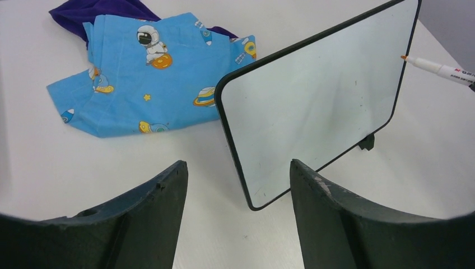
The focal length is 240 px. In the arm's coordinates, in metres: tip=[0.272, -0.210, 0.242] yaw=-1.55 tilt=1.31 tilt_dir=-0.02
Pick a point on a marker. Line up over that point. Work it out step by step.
Marker: pixel (462, 77)
Going straight down, the gripper lands at: (220, 212)
Error right in the image ≈ 0.183 m
Error up in the image ≈ 0.077 m
Image right, in the arm's axes = (cos(yaw), sin(yaw)) = (cos(-1.55), sin(-1.55)) = (0.021, -1.000)
Image up, in the arm's axes = (-sin(yaw), cos(yaw)) = (1.000, 0.021)
Move = error right × image right + error up × image up = 0.183 × (0.021, -1.000) + 0.077 × (1.000, 0.021) = (0.081, -0.181) m
Goal = tip + move = (0.272, -0.210) + (0.081, -0.181) = (0.353, -0.391) m
Length of the move = √(0.081² + (-0.181)²) = 0.198 m
Lined up before moving (within 0.02 m)? 0.198 ≥ 0.02, so no
